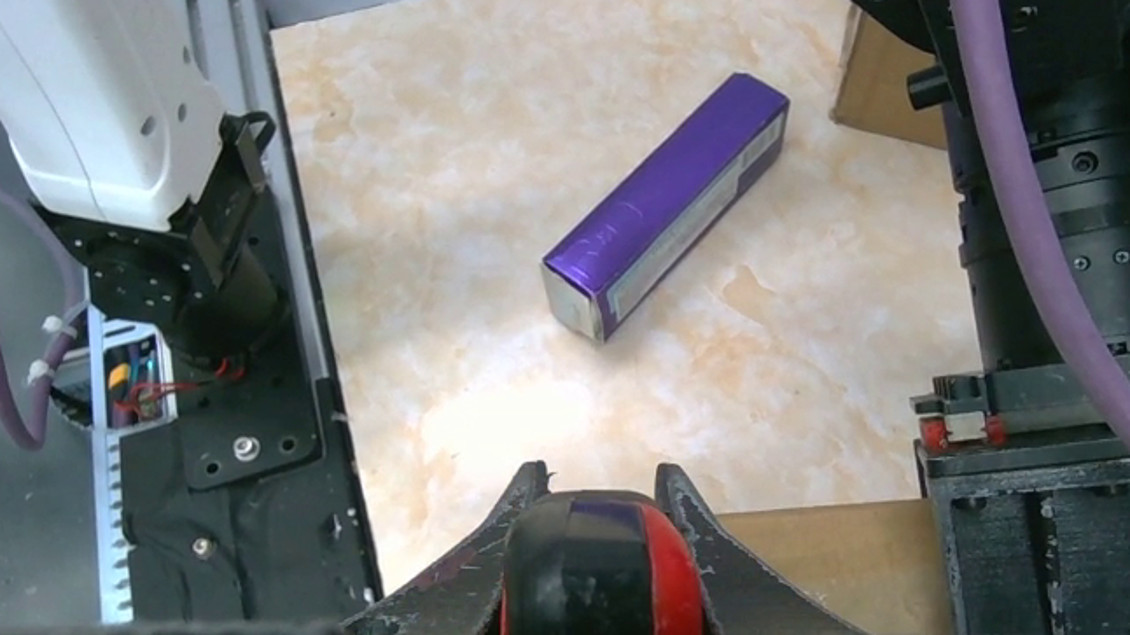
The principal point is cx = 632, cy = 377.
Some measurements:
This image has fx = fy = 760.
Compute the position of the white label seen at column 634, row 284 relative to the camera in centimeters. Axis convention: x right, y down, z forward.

0.1, -5.2, 42.5

